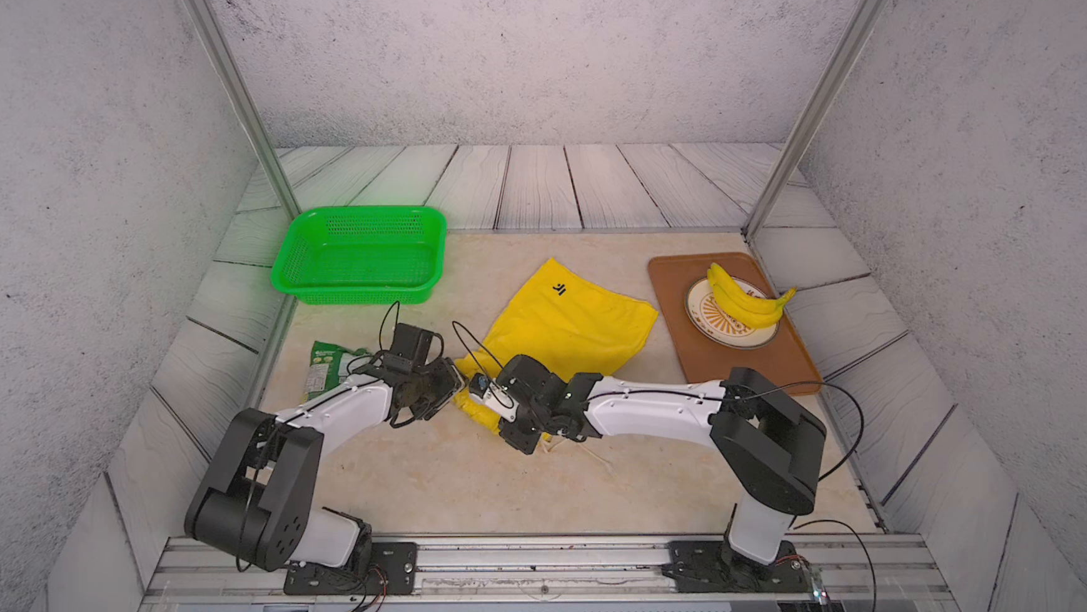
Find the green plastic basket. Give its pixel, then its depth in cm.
(325, 255), 118.0 cm
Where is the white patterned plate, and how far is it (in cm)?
(704, 311), 105.8 cm
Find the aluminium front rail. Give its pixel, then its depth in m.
(840, 570), 0.754 m
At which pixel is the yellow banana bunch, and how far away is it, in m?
(765, 313), 1.006 m
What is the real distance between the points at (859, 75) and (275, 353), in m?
1.30
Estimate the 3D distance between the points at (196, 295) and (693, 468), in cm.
93.8
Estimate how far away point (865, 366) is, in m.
0.89
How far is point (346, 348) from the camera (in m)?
1.01
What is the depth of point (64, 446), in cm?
58.4
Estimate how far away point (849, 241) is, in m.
0.93
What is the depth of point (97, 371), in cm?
63.1
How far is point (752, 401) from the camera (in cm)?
51.3
